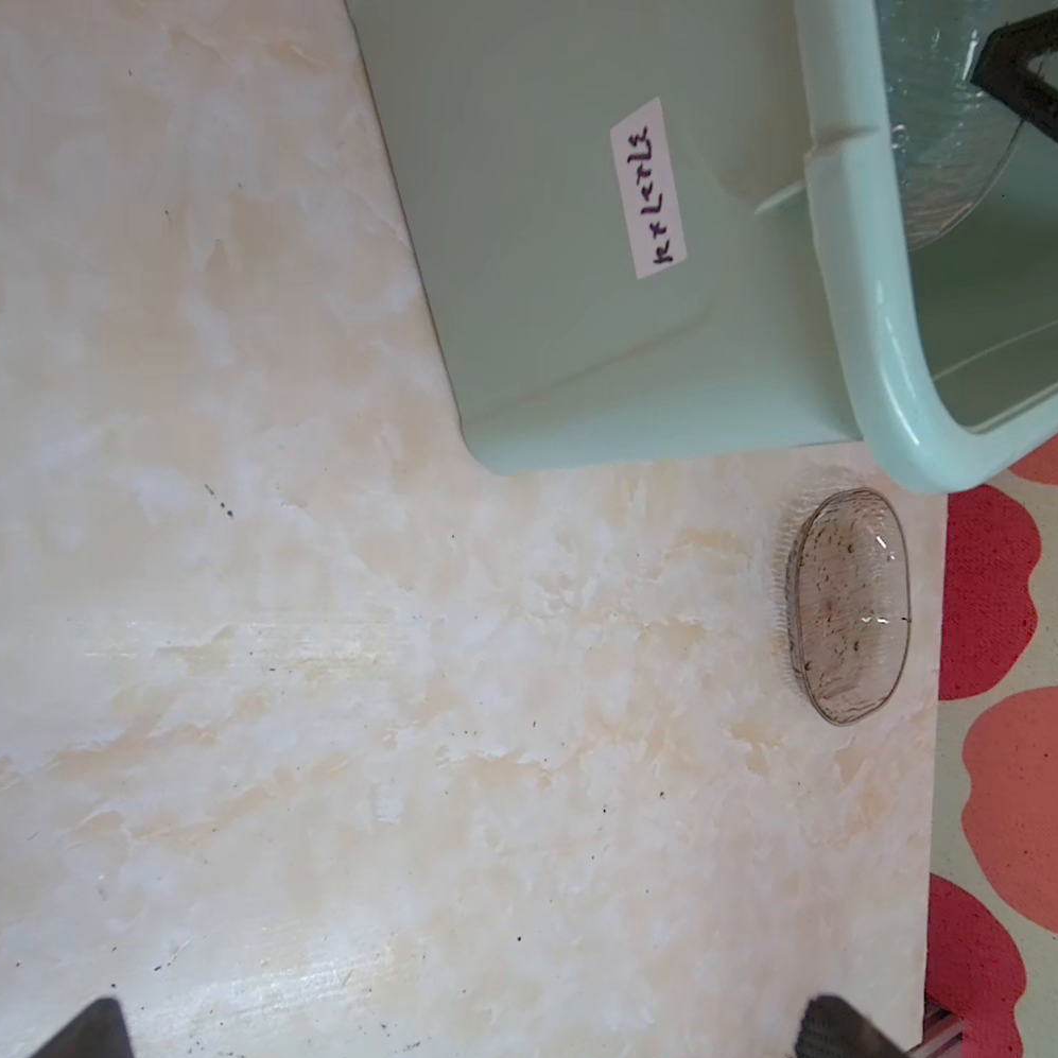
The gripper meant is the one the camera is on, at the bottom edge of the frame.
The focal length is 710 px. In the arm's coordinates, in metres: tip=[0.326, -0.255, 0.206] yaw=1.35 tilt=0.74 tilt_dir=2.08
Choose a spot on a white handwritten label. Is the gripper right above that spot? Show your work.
White handwritten label: at (642, 161)
Where the gripper would land: (154, 782)
Error right in the picture ≈ 0.098 m
Error up in the picture ≈ 0.169 m
Picture right, in the arm's axes = (cos(yaw), sin(yaw)) = (cos(1.35), sin(1.35)) = (0.219, 0.976)
Picture up, in the arm's axes = (-sin(yaw), cos(yaw)) = (-0.976, 0.219)
Move = error right × picture right + error up × picture up = 0.098 × (0.219, 0.976) + 0.169 × (-0.976, 0.219) = (-0.143, 0.133) m
Target = tip + move = (0.326, -0.255) + (-0.143, 0.133) = (0.183, -0.122) m
Distance to move = √((-0.143)² + 0.133²) = 0.195 m
Lined up (within 0.02 m)? 0.195 ≥ 0.02, so no
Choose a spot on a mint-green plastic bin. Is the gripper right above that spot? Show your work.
Mint-green plastic bin: at (804, 333)
Where the gripper would land: (154, 782)
Error right in the picture ≈ 0.113 m
Error up in the picture ≈ 0.117 m
Picture right, in the arm's axes = (cos(yaw), sin(yaw)) = (cos(1.35), sin(1.35)) = (0.219, 0.976)
Picture up, in the arm's axes = (-sin(yaw), cos(yaw)) = (-0.976, 0.219)
Move = error right × picture right + error up × picture up = 0.113 × (0.219, 0.976) + 0.117 × (-0.976, 0.219) = (-0.089, 0.136) m
Target = tip + move = (0.326, -0.255) + (-0.089, 0.136) = (0.237, -0.119) m
Distance to move = √((-0.089)² + 0.136²) = 0.163 m
Lined up (within 0.02 m)? 0.163 ≥ 0.02, so no
